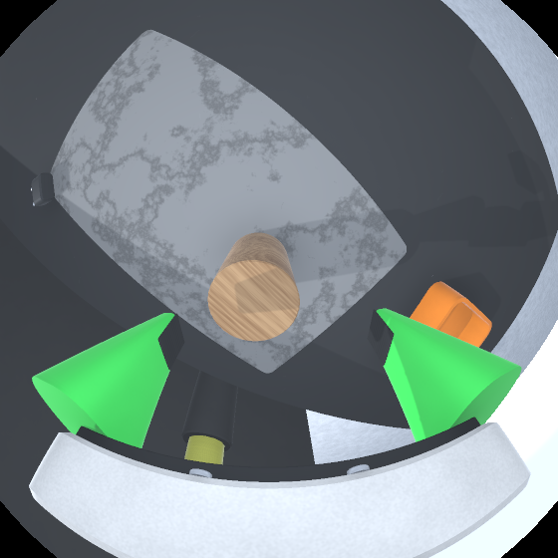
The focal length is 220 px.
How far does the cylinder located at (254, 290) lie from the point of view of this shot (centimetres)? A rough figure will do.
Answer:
12 cm
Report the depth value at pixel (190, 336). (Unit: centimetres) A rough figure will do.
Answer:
22 cm
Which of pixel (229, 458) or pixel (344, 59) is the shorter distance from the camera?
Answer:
pixel (344, 59)
